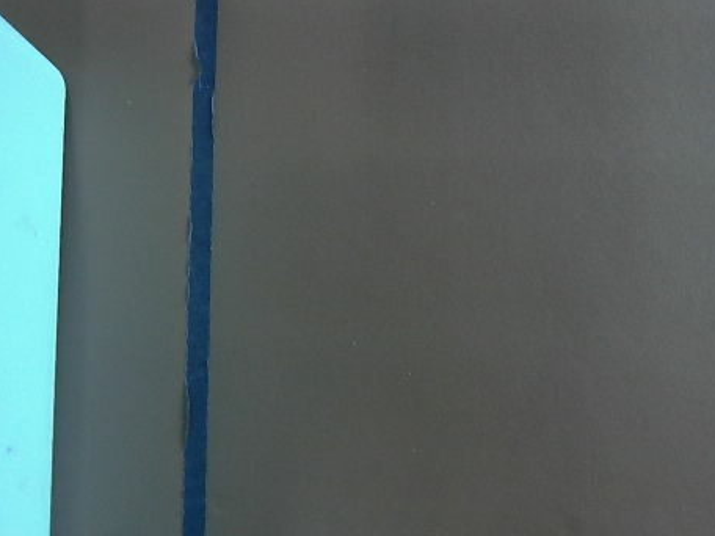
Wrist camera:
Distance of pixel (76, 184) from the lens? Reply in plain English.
Along the camera's viewing axis, pixel (76, 184) is 320 mm out.
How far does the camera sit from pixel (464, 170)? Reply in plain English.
In camera coordinates, pixel (464, 170) has a depth of 313 mm.
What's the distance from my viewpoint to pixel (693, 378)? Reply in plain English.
The range from the camera to pixel (693, 378) is 308 mm.
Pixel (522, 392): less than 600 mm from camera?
Yes
